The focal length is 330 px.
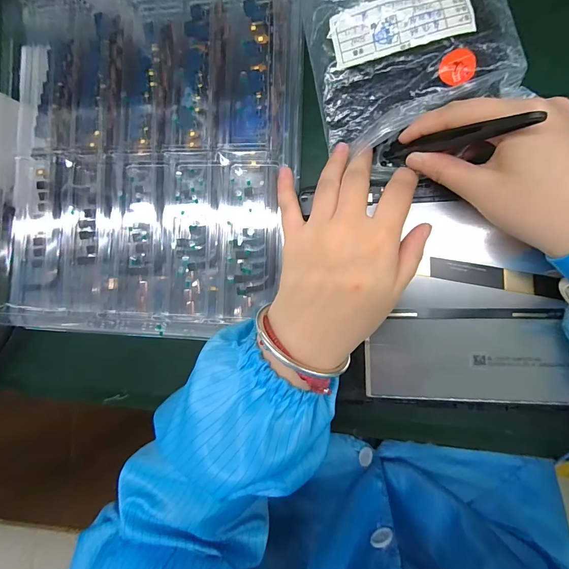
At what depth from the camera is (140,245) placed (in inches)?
10.11

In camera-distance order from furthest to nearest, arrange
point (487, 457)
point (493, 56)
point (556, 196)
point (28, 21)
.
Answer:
point (487, 457) → point (28, 21) → point (493, 56) → point (556, 196)

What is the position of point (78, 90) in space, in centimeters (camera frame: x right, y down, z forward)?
(-16.0, -15.2, 25.2)

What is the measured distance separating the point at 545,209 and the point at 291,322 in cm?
14.4

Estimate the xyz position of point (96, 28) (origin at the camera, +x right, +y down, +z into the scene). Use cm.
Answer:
(-14.5, -19.9, 24.8)

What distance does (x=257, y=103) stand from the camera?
23.5 cm

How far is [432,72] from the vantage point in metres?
0.227

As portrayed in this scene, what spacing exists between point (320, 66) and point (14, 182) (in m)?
0.254

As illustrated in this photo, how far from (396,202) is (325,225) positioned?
0.046 meters

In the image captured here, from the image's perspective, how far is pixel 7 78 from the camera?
0.836ft

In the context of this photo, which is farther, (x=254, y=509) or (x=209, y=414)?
(x=254, y=509)

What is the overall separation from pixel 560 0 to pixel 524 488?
1.506 ft

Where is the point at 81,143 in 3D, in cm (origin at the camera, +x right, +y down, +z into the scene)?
(-15.6, -10.9, 25.3)

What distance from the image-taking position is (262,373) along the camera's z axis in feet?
0.621

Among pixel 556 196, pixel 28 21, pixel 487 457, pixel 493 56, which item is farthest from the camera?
pixel 487 457

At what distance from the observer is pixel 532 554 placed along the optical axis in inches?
12.69

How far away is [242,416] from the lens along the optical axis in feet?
0.629

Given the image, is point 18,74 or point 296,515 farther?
point 296,515

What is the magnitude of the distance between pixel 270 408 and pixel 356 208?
128 mm

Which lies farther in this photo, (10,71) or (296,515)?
(296,515)

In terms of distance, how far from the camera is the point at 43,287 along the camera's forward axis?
11.02 inches

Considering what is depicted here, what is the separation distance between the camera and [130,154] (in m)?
0.248

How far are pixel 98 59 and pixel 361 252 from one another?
0.827 ft
